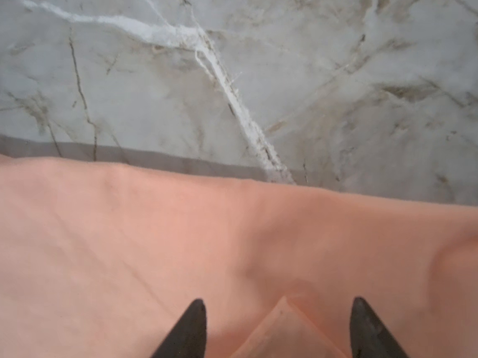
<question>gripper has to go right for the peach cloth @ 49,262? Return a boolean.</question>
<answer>False</answer>
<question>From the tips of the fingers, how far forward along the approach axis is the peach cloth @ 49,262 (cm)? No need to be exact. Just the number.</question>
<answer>4</answer>
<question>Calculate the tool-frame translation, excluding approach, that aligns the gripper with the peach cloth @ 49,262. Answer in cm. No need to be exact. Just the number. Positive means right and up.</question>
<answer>-11, -2</answer>
